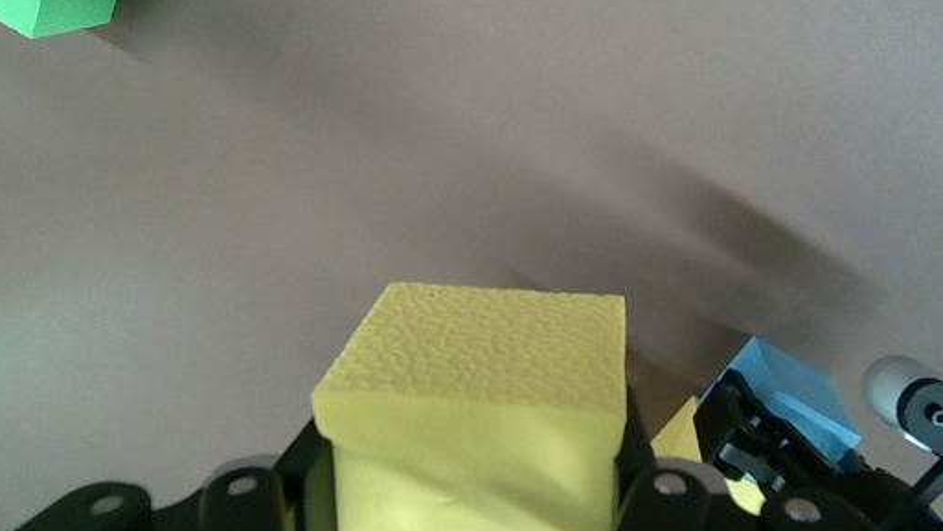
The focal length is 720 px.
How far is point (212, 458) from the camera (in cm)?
53.5
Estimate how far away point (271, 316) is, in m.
0.48
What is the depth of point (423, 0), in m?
0.40
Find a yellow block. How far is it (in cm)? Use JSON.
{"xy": [475, 406], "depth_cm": 12.6}
